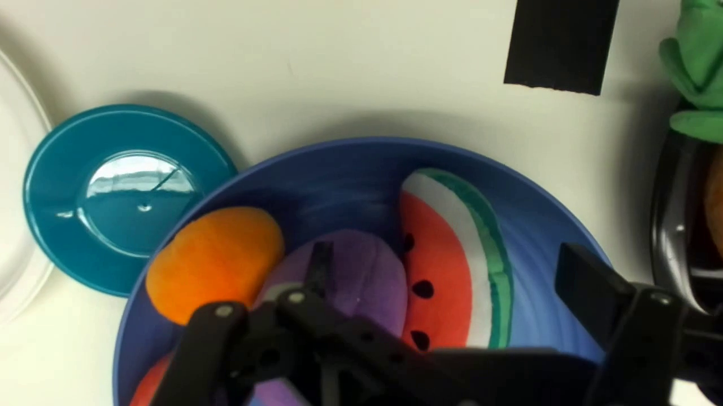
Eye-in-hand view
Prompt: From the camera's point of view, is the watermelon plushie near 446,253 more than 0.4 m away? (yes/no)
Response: No

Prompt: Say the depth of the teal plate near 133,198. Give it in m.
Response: Approximately 0.207 m

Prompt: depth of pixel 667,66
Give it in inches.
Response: Approximately 7.0 in

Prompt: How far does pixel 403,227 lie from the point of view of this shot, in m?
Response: Approximately 0.189 m

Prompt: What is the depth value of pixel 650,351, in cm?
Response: Approximately 8.7 cm

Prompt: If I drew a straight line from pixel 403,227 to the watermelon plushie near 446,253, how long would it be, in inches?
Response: Approximately 1.0 in

